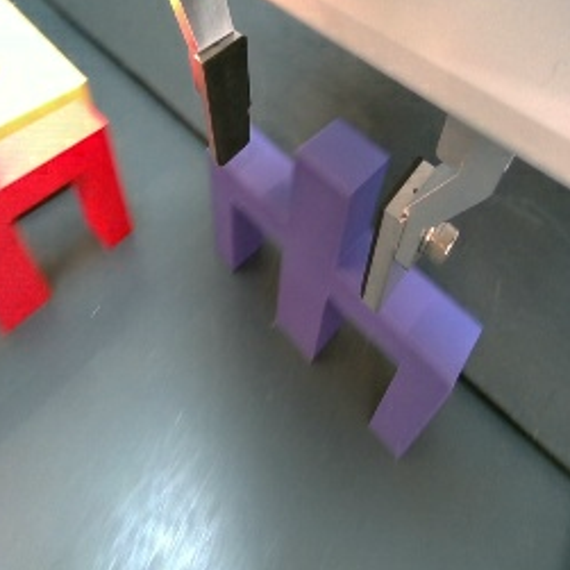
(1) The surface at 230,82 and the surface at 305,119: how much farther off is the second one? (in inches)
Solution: From the viewpoint, the surface at 305,119 is farther than the surface at 230,82 by approximately 4.5 inches.
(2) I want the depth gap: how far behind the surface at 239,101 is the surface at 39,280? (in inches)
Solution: The additional distance from the camera to the surface at 39,280, beyond the surface at 239,101, is 2.3 inches.
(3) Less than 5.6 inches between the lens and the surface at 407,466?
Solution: no
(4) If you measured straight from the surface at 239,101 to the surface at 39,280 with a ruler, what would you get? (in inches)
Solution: The direct distance between the surface at 239,101 and the surface at 39,280 works out to 6.1 inches.
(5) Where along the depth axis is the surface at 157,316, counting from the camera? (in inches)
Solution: The image puts the surface at 157,316 at a depth of 8.9 inches.
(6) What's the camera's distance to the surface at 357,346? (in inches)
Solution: By my estimate, the surface at 357,346 is 9.0 inches from the camera.
